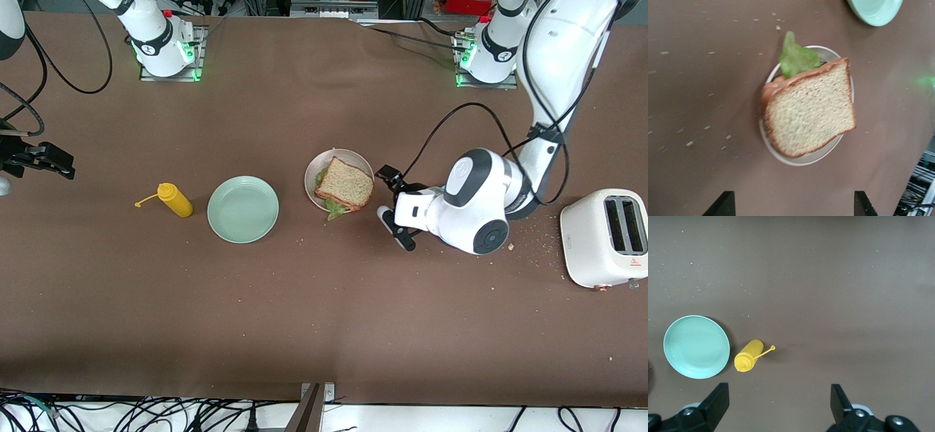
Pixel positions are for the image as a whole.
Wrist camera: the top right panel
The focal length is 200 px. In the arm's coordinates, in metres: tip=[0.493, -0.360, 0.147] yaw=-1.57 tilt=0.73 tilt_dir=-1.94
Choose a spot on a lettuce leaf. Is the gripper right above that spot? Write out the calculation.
Lettuce leaf: at (795, 58)
Where the gripper would land: (726, 136)
Error right in the picture ≈ 0.106 m
Error up in the picture ≈ 0.099 m
Picture right, in the arm's axes = (cos(yaw), sin(yaw)) = (cos(-1.57), sin(-1.57)) = (0.001, -1.000)
Picture up, in the arm's axes = (-sin(yaw), cos(yaw)) = (1.000, 0.001)
Move = error right * picture right + error up * picture up = 0.106 * (0.001, -1.000) + 0.099 * (1.000, 0.001) = (0.099, -0.106) m
New position = tip + move = (0.493, -0.360) + (0.099, -0.106) = (0.592, -0.466) m
Length of the move = sqrt(0.099^2 + (-0.106)^2) = 0.145 m
Lined up (within 0.02 m)? 0.145 >= 0.02, so no
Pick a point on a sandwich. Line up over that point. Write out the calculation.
Sandwich: at (809, 108)
Where the gripper would land: (726, 136)
Error right in the picture ≈ 0.103 m
Error up in the picture ≈ 0.031 m
Picture right, in the arm's axes = (cos(yaw), sin(yaw)) = (cos(-1.57), sin(-1.57)) = (0.001, -1.000)
Picture up, in the arm's axes = (-sin(yaw), cos(yaw)) = (1.000, 0.001)
Move = error right * picture right + error up * picture up = 0.103 * (0.001, -1.000) + 0.031 * (1.000, 0.001) = (0.031, -0.103) m
New position = tip + move = (0.493, -0.360) + (0.031, -0.103) = (0.524, -0.463) m
Length of the move = sqrt(0.031^2 + (-0.103)^2) = 0.108 m
Lined up before the move (within 0.02 m)? 0.108 >= 0.02, so no
